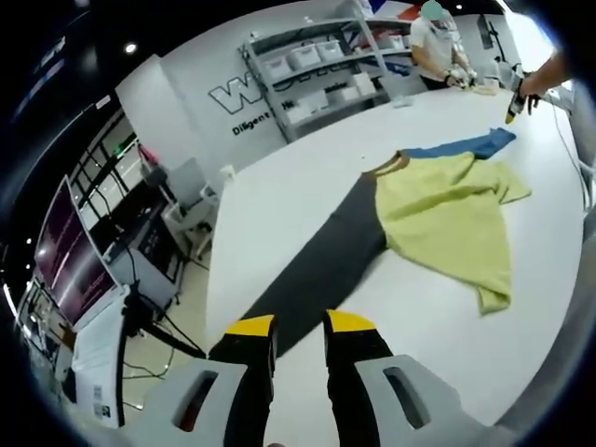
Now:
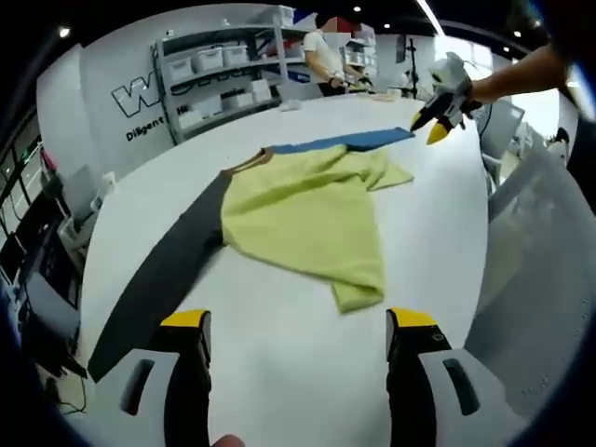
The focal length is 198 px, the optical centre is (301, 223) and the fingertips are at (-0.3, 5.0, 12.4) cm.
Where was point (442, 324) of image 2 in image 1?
out of view
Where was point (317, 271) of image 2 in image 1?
[467, 278]
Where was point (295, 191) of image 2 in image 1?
[441, 200]
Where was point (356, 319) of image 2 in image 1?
[491, 322]
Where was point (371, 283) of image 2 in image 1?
[504, 291]
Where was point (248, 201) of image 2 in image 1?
[403, 208]
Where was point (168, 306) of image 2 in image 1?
[333, 301]
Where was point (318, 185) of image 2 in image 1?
[461, 197]
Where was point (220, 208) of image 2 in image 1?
[375, 211]
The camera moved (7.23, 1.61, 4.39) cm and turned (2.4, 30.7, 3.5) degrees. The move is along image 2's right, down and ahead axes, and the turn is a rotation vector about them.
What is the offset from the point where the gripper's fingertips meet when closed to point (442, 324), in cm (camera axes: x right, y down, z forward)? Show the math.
In image 1: out of view, so can't triangulate
Estimated depth ≈ 13.2 cm
Right of the camera ≈ 13.2 cm
Down from the camera ≈ 9.5 cm
Offset = (right, down, depth) − fingertips = (13.2, 9.5, 13.2) − (-0.3, 5.0, 12.4) = (13.5, 4.5, 0.8) cm
Between the fingers? no
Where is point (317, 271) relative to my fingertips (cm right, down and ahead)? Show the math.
In image 1: (467, 278)
Lens distortion: too large to triangulate
Estimated depth ≈ 19.7 cm
Right of the camera ≈ 1.5 cm
Down from the camera ≈ 4.9 cm
Offset = (right, down, depth) − fingertips = (1.5, 4.9, 19.7) − (-0.3, 5.0, 12.4) = (1.8, -0.1, 7.3) cm
Between the fingers? no
